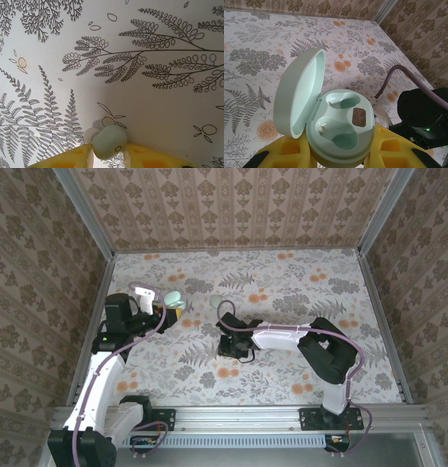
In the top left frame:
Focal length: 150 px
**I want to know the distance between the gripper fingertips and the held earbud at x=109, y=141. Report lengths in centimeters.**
~1.1 centimeters

